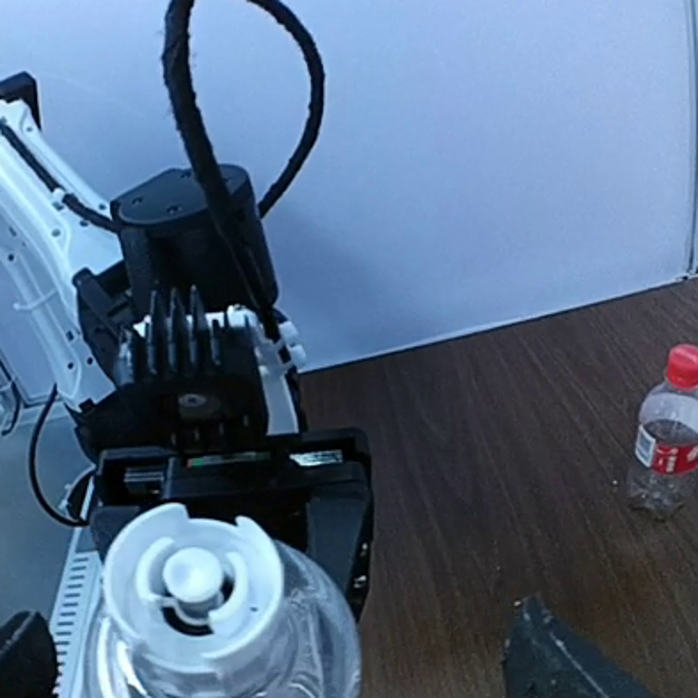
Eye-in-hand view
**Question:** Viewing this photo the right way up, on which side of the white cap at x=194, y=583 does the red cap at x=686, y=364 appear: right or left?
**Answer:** Right

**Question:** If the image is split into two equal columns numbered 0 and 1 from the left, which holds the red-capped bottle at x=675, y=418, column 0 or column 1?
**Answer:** Column 1

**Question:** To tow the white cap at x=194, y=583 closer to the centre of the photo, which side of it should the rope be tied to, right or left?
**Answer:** Right

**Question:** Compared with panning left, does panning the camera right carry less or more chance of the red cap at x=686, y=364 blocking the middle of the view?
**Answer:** More

